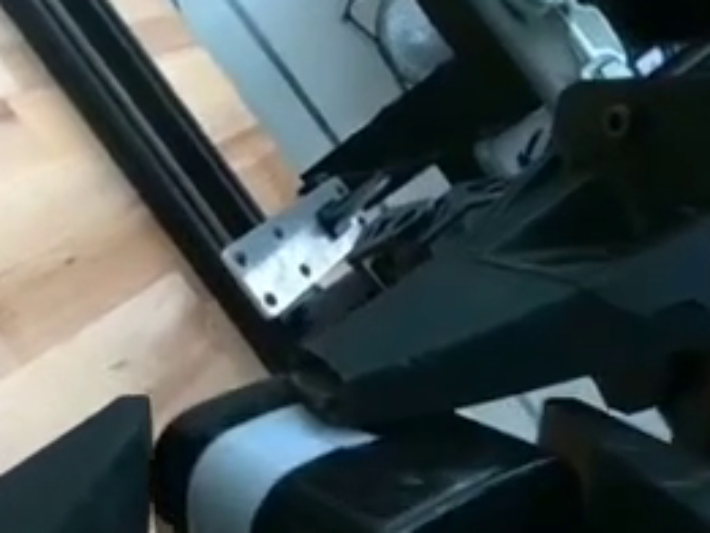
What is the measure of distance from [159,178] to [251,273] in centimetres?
7.8

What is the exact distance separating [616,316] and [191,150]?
0.479 meters

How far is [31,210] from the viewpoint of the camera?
0.437m

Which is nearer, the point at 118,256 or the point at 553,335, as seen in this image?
the point at 553,335

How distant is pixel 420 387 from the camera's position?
3.63 inches

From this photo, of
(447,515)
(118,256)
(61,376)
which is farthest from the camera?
(118,256)

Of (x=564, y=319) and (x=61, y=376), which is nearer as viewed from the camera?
(x=564, y=319)

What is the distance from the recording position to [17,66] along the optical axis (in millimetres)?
489

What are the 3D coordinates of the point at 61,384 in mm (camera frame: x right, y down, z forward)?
(-136, 55, 396)

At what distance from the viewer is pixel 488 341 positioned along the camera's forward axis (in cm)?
9.5

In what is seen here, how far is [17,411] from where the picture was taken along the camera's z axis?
1.212ft

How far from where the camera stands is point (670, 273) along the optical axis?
4.07 inches

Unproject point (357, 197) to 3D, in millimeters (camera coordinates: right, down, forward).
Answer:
(0, -46, 598)

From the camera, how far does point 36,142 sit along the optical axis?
46.8 cm

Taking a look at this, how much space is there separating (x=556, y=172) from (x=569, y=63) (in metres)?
0.721

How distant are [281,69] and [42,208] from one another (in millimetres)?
2495

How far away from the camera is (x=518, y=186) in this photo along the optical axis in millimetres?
131

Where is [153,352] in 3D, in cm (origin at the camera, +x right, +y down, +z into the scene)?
(-10.6, 4.5, 45.5)

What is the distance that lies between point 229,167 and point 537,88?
0.342 meters

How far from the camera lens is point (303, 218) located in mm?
573

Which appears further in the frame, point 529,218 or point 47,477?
point 529,218

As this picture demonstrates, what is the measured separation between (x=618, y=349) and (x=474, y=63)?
749 millimetres

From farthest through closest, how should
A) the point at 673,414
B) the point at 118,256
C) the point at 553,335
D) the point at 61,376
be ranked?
the point at 118,256 > the point at 61,376 > the point at 673,414 > the point at 553,335
